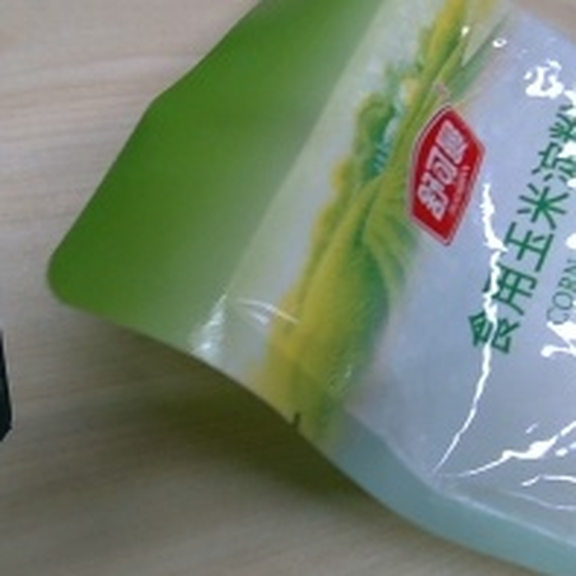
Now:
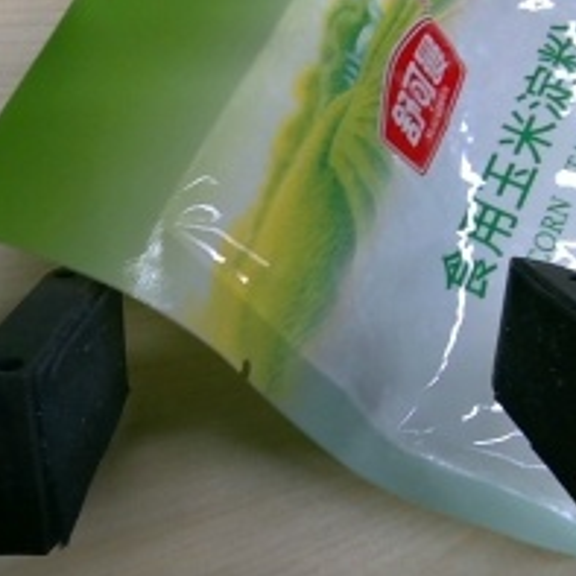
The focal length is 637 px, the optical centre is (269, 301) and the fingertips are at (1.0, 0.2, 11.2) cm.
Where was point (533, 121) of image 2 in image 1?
[547, 191]
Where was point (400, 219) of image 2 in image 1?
[429, 285]
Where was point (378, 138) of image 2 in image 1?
[406, 216]
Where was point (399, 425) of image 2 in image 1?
[434, 470]
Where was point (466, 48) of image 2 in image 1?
[483, 130]
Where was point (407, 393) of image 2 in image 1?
[440, 440]
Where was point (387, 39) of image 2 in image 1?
[411, 128]
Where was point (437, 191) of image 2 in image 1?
[461, 259]
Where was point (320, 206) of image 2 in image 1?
[355, 279]
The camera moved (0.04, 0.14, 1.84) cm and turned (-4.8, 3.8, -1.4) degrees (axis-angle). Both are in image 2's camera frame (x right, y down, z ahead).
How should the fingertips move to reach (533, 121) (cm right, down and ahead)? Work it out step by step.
Same point in image 1: (547, 191)
Lens distortion: small
With the camera's turn undone = (547, 191) rotated by (4.8, -3.8, 1.4) degrees = (506, 145)
Shift in x = 506 - 533 = -27 px
Pixels from centre = 506 - 269 = 237 px
Depth = (focal length * move right - pixels from centre * move ahead) / shift = (637 * 0.04 - 237 * 1.84) / (-27) = (25.48 - 436.08) / (-27) = -410.6 / (-27) = 15.2 cm
Right of the camera = (x - centre x) * depth / focal length = (533 - 269) * 15.2 / 637 = 6.3 cm
Down from the camera = (y - centre y) * depth / focal length = (121 - 301) * 15.2 / 637 = -4.3 cm
From the fingertips = (right, down, depth) - fingertips = (6.3, -4.3, 15.2) - (1.0, 0.2, 11.2) = (5.3, -4.5, 4.0) cm
Would closing now pinch that exact spot? no
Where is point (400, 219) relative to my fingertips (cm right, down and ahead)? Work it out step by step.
Same point in image 1: (429, 285)
Lens distortion: small
With the camera's turn undone = (429, 285) rotated by (4.8, -3.8, 1.4) degrees = (386, 235)
Shift in y = 235 - 219 = 16 px
Pixels from centre = 235 - 301 = -66 px
Depth = (focal length * move down - pixels from centre * move ahead) / shift = (637 * 0.14 - (-66) * 1.84) / 16 = (89.18 - (-121.44)) / 16 = 210.62 / 16 = 13.2 cm
Right of the camera = (x - centre x) * depth / focal length = (400 - 269) * 13.2 / 637 = 2.7 cm
Down from the camera = (y - centre y) * depth / focal length = (219 - 301) * 13.2 / 637 = -1.7 cm
From the fingertips = (right, down, depth) - fingertips = (2.7, -1.7, 13.2) - (1.0, 0.2, 11.2) = (1.7, -1.9, 2.0) cm
Would closing now pinch that exact spot? no
